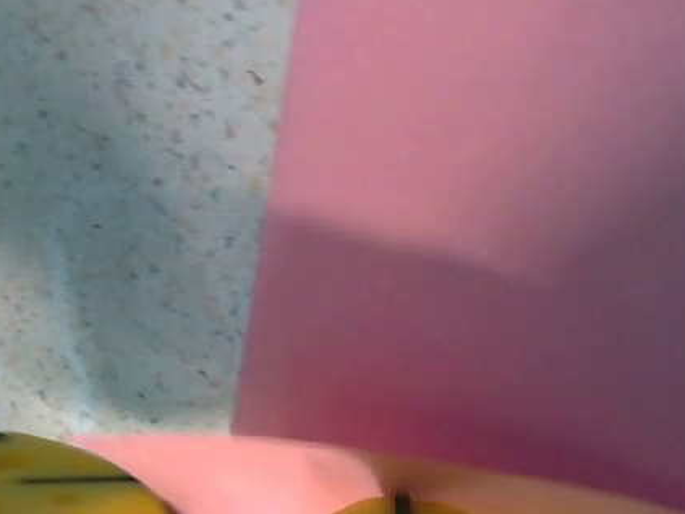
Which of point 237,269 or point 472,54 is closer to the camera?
point 472,54

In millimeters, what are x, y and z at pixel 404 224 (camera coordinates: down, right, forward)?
(-5, 10, 98)

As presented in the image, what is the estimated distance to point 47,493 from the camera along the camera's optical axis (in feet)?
0.338

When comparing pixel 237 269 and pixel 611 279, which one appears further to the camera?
pixel 237 269

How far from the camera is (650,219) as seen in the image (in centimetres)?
7.3

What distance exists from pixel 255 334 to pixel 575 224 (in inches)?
2.81

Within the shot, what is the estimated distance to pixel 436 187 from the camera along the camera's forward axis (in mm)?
93

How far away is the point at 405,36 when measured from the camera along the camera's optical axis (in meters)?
0.093

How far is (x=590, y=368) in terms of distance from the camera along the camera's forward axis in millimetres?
81

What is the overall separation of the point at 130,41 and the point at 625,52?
104 millimetres

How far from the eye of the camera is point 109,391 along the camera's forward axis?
17.8cm

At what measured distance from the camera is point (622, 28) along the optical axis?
0.237ft

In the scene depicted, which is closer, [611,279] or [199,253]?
[611,279]

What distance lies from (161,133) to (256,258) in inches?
1.42

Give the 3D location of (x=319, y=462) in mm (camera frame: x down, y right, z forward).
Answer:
(40, -4, 123)

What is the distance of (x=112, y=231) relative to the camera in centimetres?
15.9

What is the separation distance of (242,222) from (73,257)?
0.238 feet

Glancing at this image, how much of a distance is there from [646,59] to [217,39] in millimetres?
77

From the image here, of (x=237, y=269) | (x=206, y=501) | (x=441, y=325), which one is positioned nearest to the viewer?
(x=441, y=325)

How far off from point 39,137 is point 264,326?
0.300ft

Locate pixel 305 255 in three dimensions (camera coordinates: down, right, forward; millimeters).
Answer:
(0, -6, 115)

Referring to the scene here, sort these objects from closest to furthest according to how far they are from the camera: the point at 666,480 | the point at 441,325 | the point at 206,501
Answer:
the point at 666,480 → the point at 441,325 → the point at 206,501

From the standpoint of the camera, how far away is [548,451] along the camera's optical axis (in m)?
0.086
